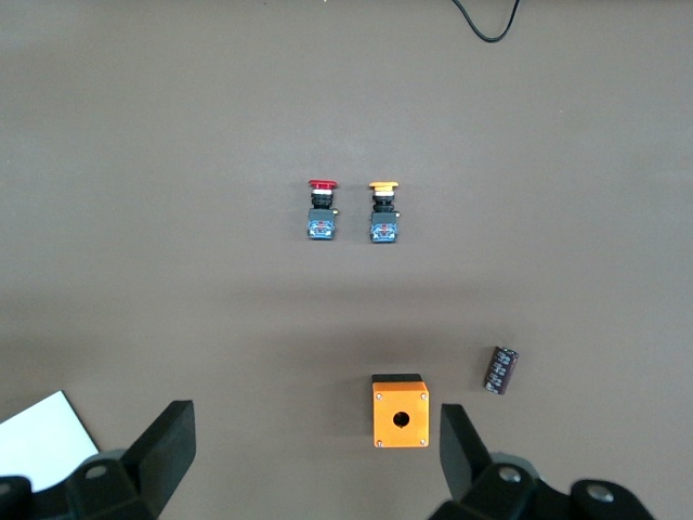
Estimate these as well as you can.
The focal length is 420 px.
Prompt: In this picture, how far from the camera is the spot at <588, 38> (inches)? Number only.
Response: 22.0

Prompt: what depth is the spot at <474, 403> at
Give it in inches. Number only.
Response: 24.2

Prompt: Where along the depth axis is the spot at <549, 459>, counting from the camera (inches)? Number only.
Response: 24.6

